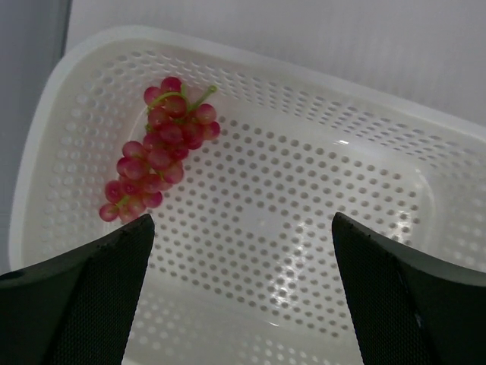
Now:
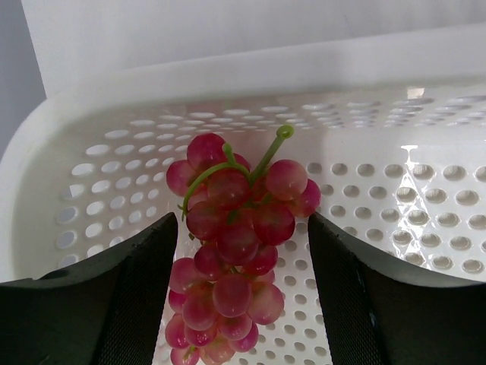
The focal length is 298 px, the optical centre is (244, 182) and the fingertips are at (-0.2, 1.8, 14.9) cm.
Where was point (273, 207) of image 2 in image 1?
[194, 125]
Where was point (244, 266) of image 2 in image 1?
[171, 148]
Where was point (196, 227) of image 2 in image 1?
[152, 120]
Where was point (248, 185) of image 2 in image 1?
[186, 110]
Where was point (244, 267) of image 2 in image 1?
[170, 148]
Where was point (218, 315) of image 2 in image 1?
[146, 173]
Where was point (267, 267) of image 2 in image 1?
[181, 156]
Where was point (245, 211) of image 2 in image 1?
[180, 122]
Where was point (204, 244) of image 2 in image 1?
[153, 130]
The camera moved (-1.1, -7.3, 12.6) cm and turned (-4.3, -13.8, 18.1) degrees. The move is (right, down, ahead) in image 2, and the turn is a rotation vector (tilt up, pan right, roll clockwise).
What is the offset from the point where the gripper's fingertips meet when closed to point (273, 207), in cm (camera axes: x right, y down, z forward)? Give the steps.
In image 1: (194, 125)
Lens distortion: small
Corrected for the turn = (194, 125) rotated by (4.3, 13.8, -18.1) degrees = (246, 110)
Shift in y = 110 − 207 = -97 px
Pixels from centre = 110 − 182 = -72 px
Depth = (focal length × move down − pixels from centre × move ahead) ÷ shift = (298 × (-7.3) − (-72) × 12.6) ÷ (-97) = (-2175.4 − (-907.2)) ÷ (-97) = -1268.2 ÷ (-97) = 13.1 cm
Right of the camera = (x − centre x) × depth ÷ focal length = (273 − 244) × 13.1 ÷ 298 = 1.3 cm
Down from the camera = (y − centre y) × depth ÷ focal length = (207 − 182) × 13.1 ÷ 298 = 1.1 cm
From the fingertips = (right, down, depth) − fingertips = (1.3, 1.1, 13.1) − (-0.2, 1.8, 14.9) = (1.5, -0.7, -1.8) cm
If I closed now, would that point be between the fingertips? no
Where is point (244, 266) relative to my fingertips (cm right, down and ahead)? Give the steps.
In image 1: (171, 148)
Lens distortion: small
Corrected for the turn = (171, 148) rotated by (4.3, 13.8, -18.1) degrees = (233, 140)
Shift in y = 140 − 266 = -126 px
Pixels from centre = 140 − 182 = -42 px
Depth = (focal length × move down − pixels from centre × move ahead) ÷ shift = (298 × (-7.3) − (-42) × 12.6) ÷ (-126) = (-2175.4 − (-529.2)) ÷ (-126) = -1646.2 ÷ (-126) = 13.1 cm
Right of the camera = (x − centre x) × depth ÷ focal length = (244 − 244) × 13.1 ÷ 298 = 0.0 cm
Down from the camera = (y − centre y) × depth ÷ focal length = (266 − 182) × 13.1 ÷ 298 = 3.7 cm
From the fingertips = (right, down, depth) − fingertips = (0.0, 3.7, 13.1) − (-0.2, 1.8, 14.9) = (0.2, 1.9, -1.8) cm
If I closed now, would that point be between the fingertips? maybe
